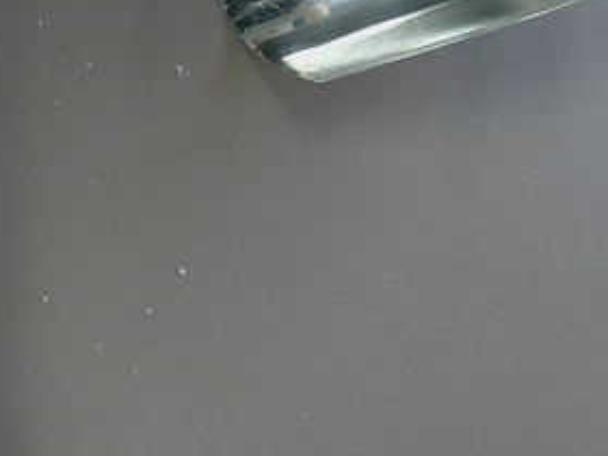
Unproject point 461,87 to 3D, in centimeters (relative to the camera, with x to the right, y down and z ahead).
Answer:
(5.0, -4.5, 31.7)

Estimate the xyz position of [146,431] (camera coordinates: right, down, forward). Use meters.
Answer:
(-0.050, 0.064, 0.319)

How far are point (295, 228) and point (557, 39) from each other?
0.337 ft

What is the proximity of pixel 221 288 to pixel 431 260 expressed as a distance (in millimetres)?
68

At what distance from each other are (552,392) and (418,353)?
4.7 cm

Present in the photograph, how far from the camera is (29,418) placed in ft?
1.03

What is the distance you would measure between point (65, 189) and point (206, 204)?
4.3cm

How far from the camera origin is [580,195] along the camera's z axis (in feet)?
1.07

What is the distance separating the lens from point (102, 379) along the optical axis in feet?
1.04

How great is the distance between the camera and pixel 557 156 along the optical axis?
12.70 inches

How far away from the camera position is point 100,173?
30.8 centimetres

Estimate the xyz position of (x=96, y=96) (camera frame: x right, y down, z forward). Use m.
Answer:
(-0.064, -0.040, 0.305)

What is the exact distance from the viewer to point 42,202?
0.31 m

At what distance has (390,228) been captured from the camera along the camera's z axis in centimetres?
31.9

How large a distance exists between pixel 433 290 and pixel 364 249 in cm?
2.7

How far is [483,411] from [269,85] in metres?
0.13

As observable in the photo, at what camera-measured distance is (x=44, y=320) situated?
311 millimetres

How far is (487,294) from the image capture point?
0.33 m
